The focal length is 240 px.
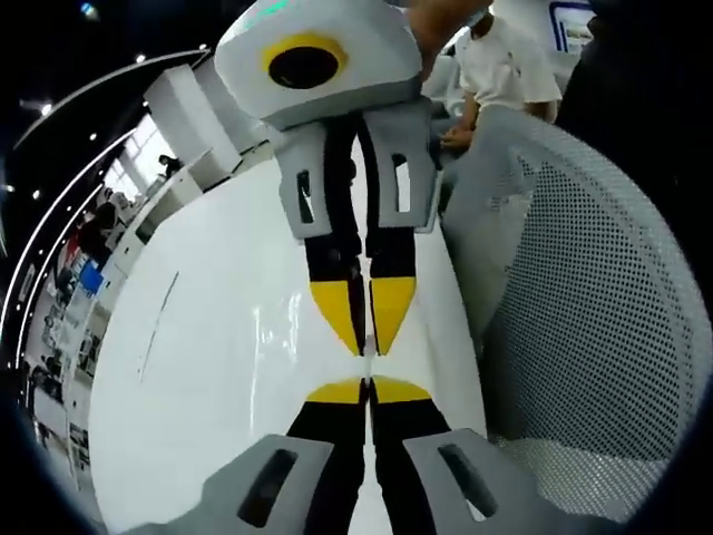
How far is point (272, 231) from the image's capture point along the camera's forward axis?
1.323 ft

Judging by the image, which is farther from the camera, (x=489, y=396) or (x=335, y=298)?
(x=489, y=396)

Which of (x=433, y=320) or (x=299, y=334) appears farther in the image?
(x=299, y=334)

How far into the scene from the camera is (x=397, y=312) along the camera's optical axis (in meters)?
0.115

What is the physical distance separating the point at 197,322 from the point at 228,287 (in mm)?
87

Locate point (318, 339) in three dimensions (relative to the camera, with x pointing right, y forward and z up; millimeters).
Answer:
(-48, 244, -75)

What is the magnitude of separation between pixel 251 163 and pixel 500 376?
4182 mm

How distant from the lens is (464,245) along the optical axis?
24.8 cm

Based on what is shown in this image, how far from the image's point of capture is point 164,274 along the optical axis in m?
0.484

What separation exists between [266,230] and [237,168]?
4.046 meters

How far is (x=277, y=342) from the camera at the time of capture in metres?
0.256

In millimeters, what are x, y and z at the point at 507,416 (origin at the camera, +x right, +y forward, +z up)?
(119, 139, -121)

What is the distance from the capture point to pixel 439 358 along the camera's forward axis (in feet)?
0.640

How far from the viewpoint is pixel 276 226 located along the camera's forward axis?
406mm

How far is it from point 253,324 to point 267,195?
0.346m

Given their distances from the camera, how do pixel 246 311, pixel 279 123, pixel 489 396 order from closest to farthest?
pixel 279 123
pixel 489 396
pixel 246 311

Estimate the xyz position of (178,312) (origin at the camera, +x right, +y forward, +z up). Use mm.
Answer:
(-362, 356, -85)

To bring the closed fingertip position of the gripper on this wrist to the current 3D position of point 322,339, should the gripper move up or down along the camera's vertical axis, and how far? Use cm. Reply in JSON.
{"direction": "down", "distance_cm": 2.4}

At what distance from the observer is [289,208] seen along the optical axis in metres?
0.116

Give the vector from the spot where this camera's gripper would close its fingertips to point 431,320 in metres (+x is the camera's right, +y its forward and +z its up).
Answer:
(0.070, 0.095, 0.001)

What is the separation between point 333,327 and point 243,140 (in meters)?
5.071

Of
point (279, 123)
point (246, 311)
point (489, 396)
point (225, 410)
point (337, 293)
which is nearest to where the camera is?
point (279, 123)

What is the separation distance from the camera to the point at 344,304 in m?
0.120

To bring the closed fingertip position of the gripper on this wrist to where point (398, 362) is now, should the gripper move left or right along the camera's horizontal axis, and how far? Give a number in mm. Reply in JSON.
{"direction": "right", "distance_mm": 36}

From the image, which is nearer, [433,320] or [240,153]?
[433,320]

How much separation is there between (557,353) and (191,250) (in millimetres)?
700

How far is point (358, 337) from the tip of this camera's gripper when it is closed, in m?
0.013
